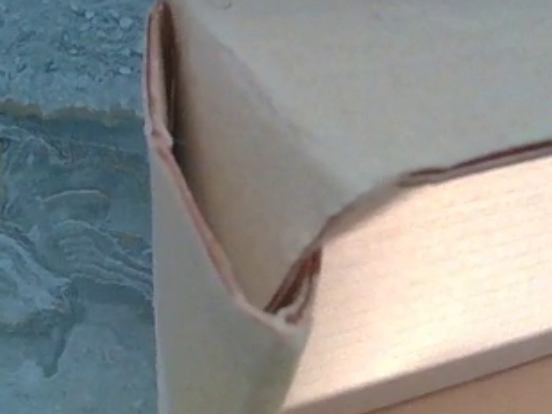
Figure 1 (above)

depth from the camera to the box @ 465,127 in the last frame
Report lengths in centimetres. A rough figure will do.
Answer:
About 5 cm
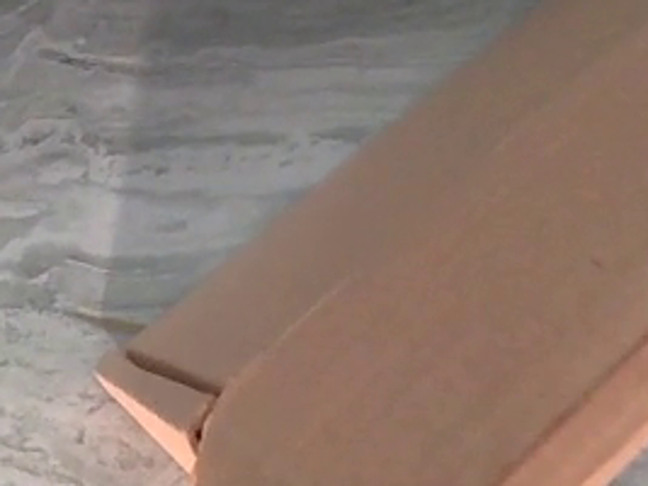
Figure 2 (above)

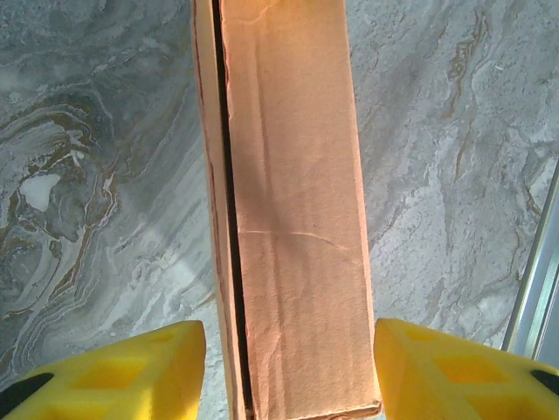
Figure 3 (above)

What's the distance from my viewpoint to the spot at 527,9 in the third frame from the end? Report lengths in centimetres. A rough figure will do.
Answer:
About 7 cm
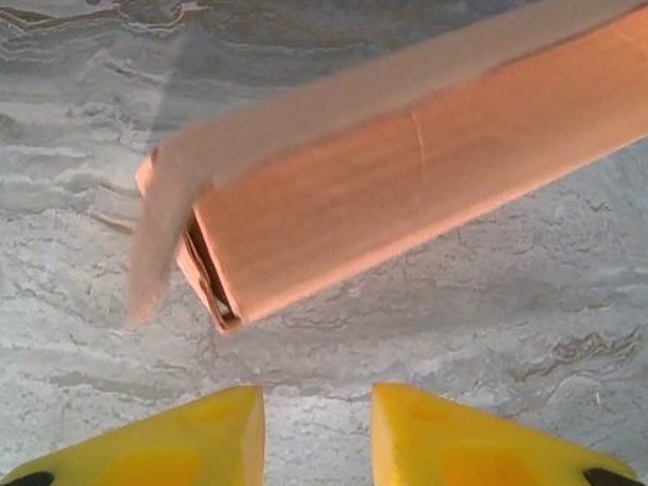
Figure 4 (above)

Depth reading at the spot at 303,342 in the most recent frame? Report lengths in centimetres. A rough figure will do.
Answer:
About 23 cm
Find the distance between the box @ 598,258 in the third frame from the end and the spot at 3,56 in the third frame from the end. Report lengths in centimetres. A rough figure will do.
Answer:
About 13 cm
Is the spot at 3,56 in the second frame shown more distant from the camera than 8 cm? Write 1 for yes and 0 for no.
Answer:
1
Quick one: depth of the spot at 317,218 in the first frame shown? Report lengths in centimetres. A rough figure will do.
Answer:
About 5 cm
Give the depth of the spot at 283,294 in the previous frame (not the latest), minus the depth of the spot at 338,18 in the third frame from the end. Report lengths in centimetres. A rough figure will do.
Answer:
-12 cm
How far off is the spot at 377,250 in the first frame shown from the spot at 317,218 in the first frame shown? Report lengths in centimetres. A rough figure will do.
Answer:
About 6 cm
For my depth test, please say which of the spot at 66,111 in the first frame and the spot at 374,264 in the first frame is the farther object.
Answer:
The spot at 66,111 in the first frame
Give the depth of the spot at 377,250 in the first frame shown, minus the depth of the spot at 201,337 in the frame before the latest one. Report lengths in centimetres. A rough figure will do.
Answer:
2 cm
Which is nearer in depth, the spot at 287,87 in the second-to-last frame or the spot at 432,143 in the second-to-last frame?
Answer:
The spot at 287,87 in the second-to-last frame
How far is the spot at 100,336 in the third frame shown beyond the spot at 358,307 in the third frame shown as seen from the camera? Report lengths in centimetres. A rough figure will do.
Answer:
About 8 cm
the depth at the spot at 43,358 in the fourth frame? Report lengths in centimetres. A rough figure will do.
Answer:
About 20 cm
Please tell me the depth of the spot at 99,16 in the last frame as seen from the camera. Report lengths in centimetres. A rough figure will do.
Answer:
About 20 cm
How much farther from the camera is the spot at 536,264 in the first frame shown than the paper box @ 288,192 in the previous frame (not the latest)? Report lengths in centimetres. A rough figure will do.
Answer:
3 cm
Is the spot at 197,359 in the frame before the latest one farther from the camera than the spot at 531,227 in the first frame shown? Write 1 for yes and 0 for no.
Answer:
0
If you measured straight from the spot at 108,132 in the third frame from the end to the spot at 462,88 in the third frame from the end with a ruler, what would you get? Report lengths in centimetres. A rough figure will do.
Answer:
About 8 cm
